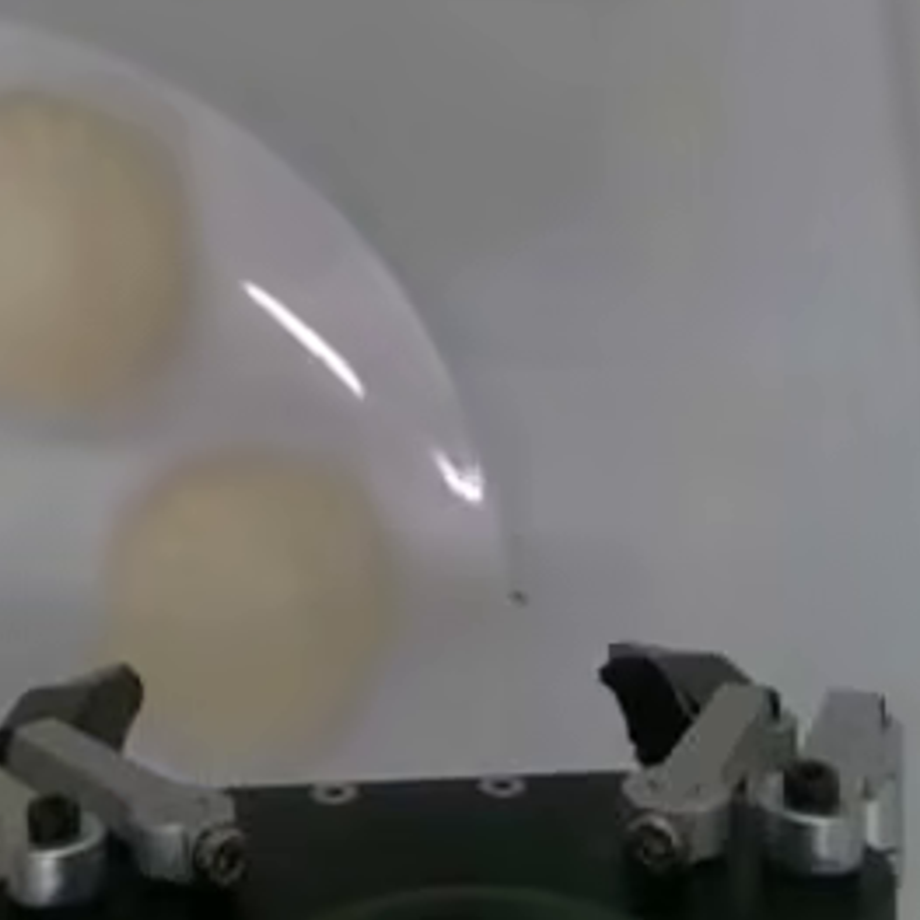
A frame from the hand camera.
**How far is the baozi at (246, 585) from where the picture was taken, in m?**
Approx. 0.331 m

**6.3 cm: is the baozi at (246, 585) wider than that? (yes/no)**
Yes

